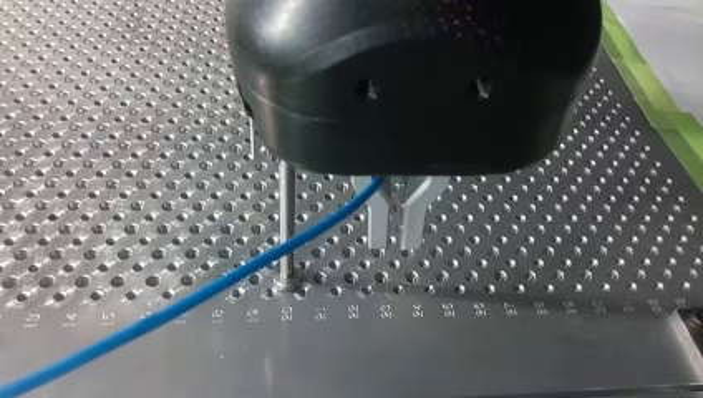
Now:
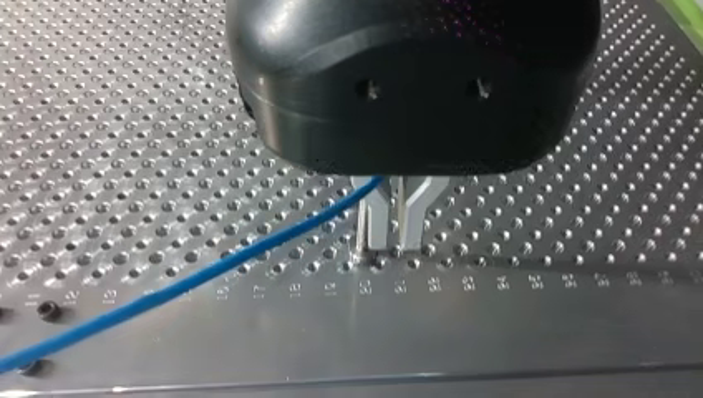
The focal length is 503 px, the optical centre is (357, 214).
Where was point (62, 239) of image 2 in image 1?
[24, 260]
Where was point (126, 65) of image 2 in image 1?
[99, 67]
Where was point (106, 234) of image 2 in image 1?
[69, 255]
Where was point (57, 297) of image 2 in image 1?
[17, 320]
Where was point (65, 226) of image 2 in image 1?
[28, 247]
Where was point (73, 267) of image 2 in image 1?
[35, 290]
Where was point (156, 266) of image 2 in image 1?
[118, 289]
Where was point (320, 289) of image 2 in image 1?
[276, 317]
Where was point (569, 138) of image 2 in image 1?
hidden
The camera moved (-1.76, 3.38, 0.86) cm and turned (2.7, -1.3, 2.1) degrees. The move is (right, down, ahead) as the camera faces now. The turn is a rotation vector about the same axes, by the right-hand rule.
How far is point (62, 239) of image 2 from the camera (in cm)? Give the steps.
Match in image 1: (24, 260)
Lens distortion: small
With the camera's turn undone = (24, 260) rotated by (-2.7, 1.3, -2.1) degrees = (41, 295)
Disparity in y = 295 − 239 = 56 px
Pixels from centre = 295 − 214 = 81 px
Depth = (focal length × move down − pixels from centre × move ahead) ÷ disparity = (503 × 3.38 − 81 × 0.86) ÷ 56 = (1700.14 − 69.66) ÷ 56 = 1630.48 ÷ 56 = 29.1 cm
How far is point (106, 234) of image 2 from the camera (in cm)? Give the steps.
Match in image 1: (69, 255)
Lens distortion: small
With the camera's turn undone = (69, 255) rotated by (-2.7, 1.3, -2.1) degrees = (85, 289)
Disparity in y = 289 − 234 = 55 px
Pixels from centre = 289 − 214 = 75 px
Depth = (focal length × move down − pixels from centre × move ahead) ÷ disparity = (503 × 3.38 − 75 × 0.86) ÷ 55 = (1700.14 − 64.5) ÷ 55 = 1635.64 ÷ 55 = 29.7 cm
